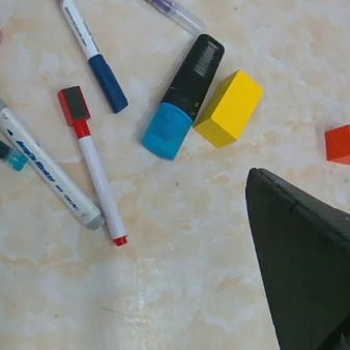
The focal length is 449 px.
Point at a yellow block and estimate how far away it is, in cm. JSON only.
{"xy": [229, 108], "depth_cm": 31.2}
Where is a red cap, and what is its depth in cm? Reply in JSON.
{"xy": [73, 104], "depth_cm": 28.5}
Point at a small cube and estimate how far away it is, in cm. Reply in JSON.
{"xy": [349, 144], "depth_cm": 34.6}
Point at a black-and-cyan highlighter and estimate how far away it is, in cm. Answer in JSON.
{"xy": [184, 96], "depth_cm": 31.2}
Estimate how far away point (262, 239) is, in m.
0.131
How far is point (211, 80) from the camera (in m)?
0.332
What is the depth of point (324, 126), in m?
0.374
